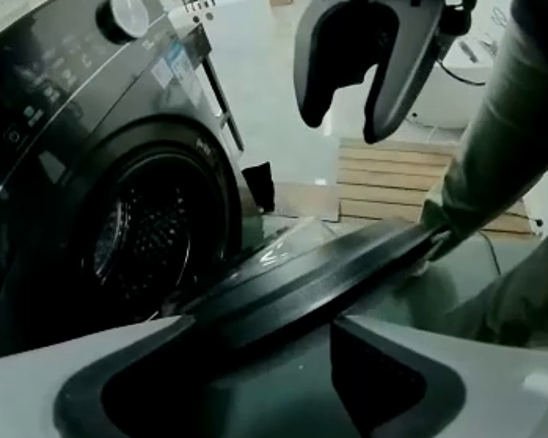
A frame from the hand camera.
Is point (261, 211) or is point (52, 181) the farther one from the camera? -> Point (261, 211).
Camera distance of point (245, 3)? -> 2116mm.
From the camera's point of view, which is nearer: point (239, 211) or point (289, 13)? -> Point (239, 211).
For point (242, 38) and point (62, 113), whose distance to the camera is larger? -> Point (242, 38).
